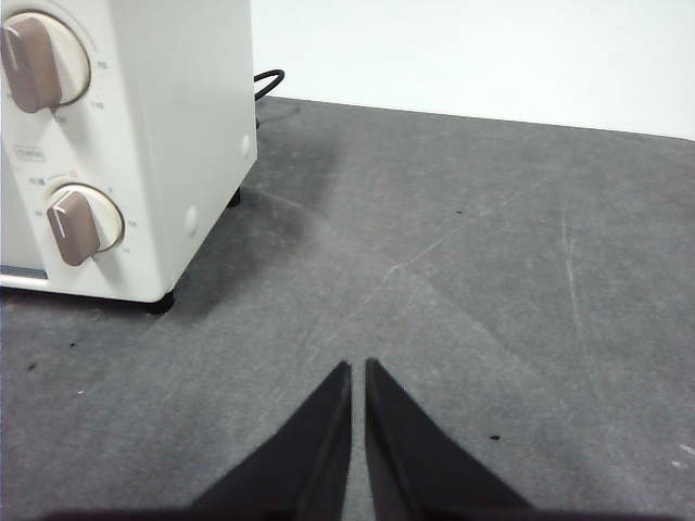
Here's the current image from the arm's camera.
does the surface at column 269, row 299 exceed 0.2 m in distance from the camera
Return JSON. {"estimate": true}
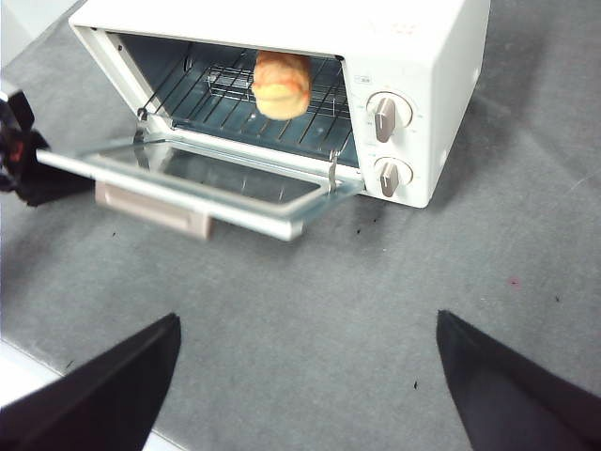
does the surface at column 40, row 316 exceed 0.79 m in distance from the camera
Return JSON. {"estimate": false}
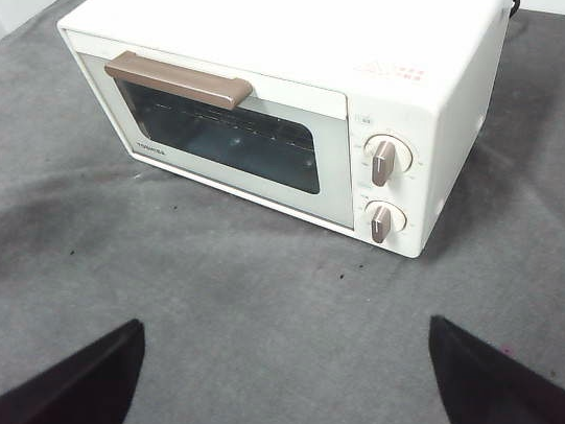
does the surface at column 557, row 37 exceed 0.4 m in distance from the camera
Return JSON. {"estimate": true}
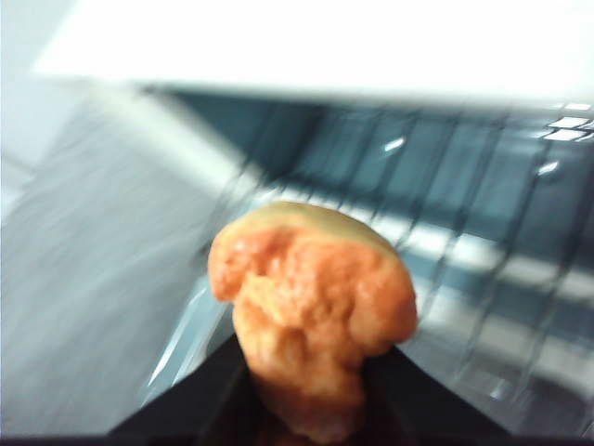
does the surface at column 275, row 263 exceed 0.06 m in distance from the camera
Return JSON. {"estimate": true}
